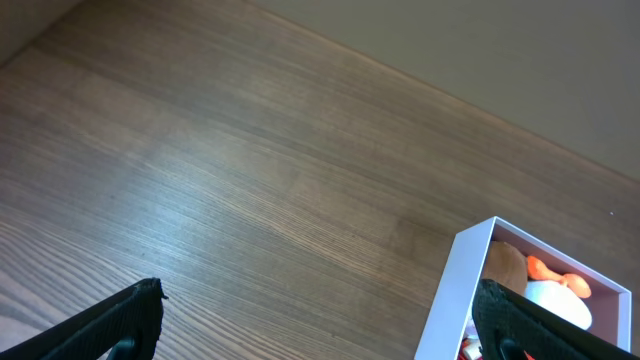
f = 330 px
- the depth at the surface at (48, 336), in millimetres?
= 61
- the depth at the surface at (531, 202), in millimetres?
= 542
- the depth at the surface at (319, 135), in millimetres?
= 528
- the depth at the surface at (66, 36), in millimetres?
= 528
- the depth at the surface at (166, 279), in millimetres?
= 400
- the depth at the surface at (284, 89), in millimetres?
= 556
